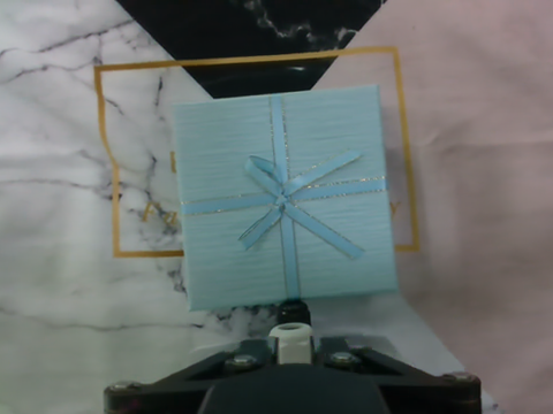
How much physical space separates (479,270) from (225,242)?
220mm

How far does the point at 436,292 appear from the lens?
43.7cm

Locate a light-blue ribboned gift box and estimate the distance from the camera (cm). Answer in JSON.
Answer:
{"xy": [287, 196], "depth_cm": 37.3}

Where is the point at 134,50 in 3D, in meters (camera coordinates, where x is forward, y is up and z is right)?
(0.449, 0.134, -0.121)

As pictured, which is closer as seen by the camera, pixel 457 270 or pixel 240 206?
pixel 240 206

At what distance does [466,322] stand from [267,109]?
0.801ft

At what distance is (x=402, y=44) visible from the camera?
1.445 feet

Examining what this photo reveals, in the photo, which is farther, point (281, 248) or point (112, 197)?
point (112, 197)

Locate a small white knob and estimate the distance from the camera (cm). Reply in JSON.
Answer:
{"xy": [290, 337], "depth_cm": 27.8}

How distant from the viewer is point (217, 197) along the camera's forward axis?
377 millimetres

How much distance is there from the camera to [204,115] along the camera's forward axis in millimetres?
379

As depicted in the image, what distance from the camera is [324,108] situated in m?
0.374

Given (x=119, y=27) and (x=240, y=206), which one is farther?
(x=119, y=27)

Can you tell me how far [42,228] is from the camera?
0.451 meters

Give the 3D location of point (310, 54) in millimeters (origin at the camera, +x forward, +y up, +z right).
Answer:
(445, 131, 29)

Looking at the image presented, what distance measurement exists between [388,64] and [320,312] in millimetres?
219

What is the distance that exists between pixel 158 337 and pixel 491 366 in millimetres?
282

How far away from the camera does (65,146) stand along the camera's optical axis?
451 mm

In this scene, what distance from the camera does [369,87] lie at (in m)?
0.374
